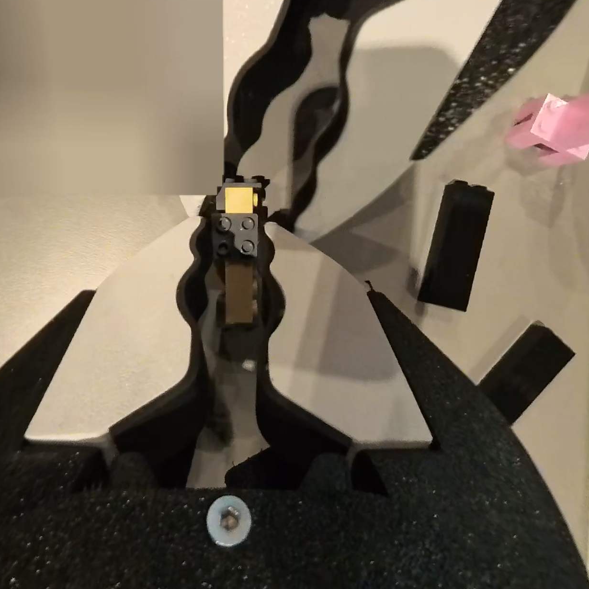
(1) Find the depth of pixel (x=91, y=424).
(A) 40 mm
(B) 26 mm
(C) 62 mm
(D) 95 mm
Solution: (C)
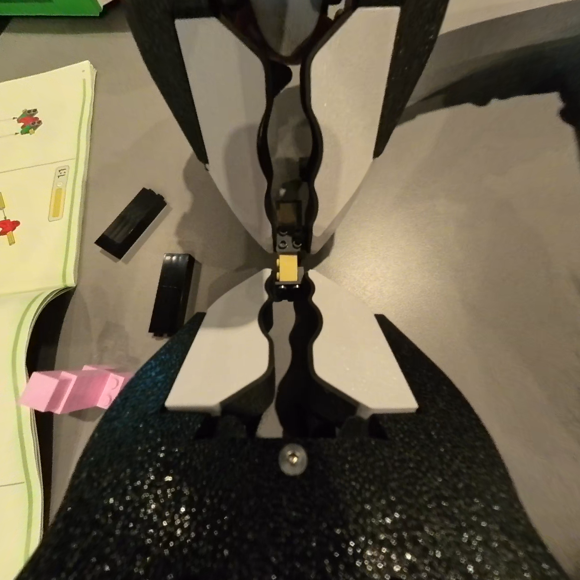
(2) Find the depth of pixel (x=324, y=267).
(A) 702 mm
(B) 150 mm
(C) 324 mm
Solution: (B)
